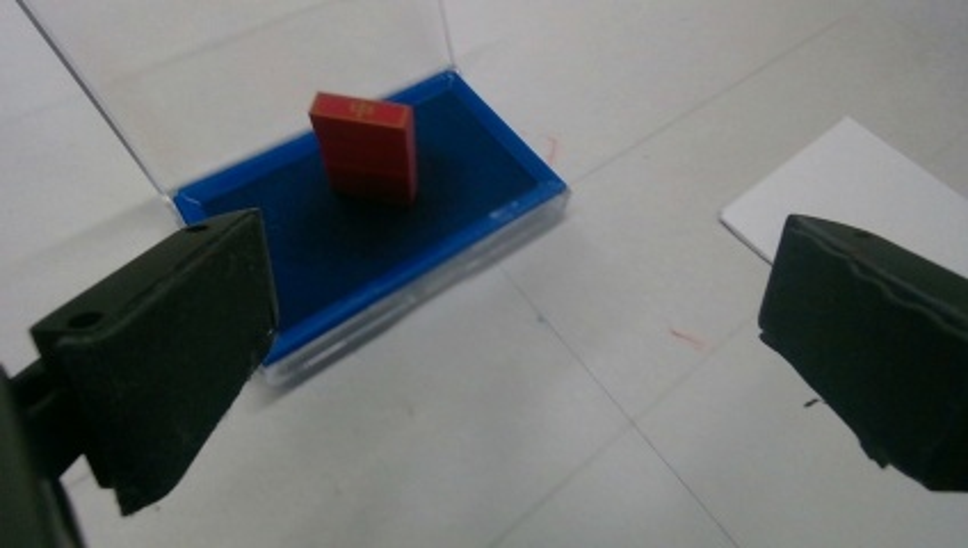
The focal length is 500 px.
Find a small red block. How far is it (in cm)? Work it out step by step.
Pixel: (366, 144)
Edge pixels: (318, 143), (416, 156)
Apparent size = sqrt((416 - 318)^2 + (156 - 143)^2) = 99 px
Physical size: about 3.3 cm
Distance from the camera = focal length * physical size / apparent size = 500 * 3.3 / 99 = 16.7 cm
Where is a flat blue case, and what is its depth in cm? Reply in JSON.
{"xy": [377, 245], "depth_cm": 18.7}
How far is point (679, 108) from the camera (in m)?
0.25
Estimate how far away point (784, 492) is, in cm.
16.7
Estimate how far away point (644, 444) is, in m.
0.17
